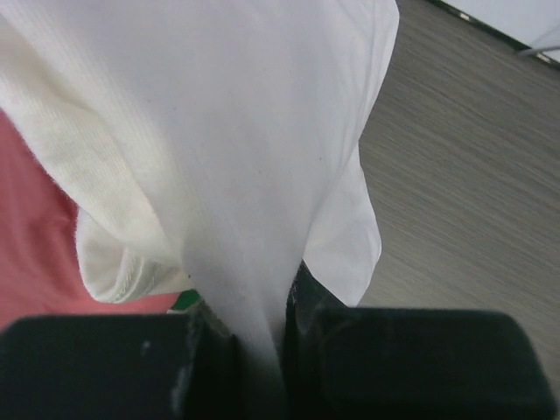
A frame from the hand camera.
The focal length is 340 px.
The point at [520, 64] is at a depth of 39.5 centimeters.
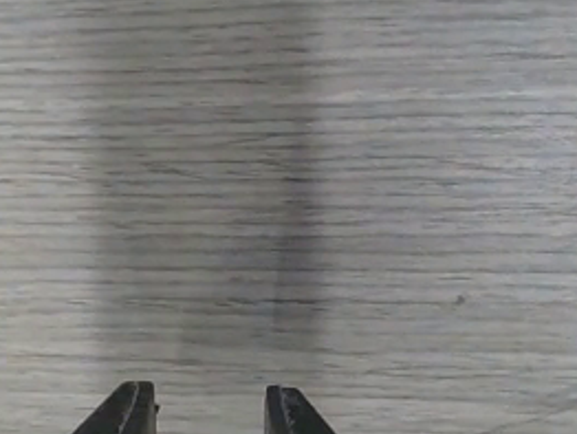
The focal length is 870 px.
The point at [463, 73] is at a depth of 14.0 centimeters.
